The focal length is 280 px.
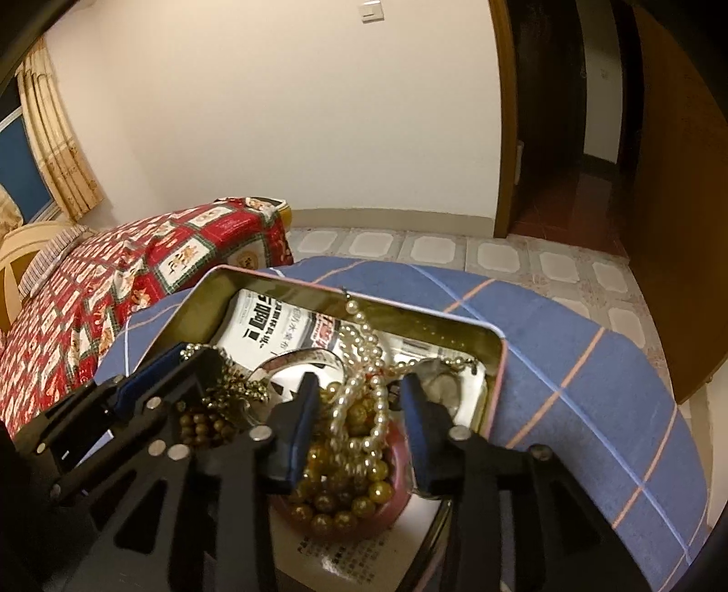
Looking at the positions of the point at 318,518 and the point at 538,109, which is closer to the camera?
the point at 318,518

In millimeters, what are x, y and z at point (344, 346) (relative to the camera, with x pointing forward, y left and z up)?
(171, 7, -22)

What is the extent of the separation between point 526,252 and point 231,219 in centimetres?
119.7

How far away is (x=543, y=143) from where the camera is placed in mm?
1770

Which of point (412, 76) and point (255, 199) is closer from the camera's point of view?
point (255, 199)

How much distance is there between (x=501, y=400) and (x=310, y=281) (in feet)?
0.552

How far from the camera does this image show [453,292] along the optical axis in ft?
0.621

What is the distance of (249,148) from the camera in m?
1.211

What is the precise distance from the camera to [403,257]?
1.208 m

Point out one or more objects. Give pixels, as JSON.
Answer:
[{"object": "metal tin", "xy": [493, 359]}]

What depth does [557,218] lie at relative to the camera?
3.992ft

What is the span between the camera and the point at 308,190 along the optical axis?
1337 millimetres

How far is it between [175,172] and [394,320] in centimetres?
204.5

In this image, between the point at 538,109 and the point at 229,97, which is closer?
the point at 229,97

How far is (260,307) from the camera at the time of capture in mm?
204

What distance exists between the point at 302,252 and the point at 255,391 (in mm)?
1297

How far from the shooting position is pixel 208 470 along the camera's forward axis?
61 millimetres

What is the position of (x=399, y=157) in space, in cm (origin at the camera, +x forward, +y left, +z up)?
(106.5, -18.9, 66.1)
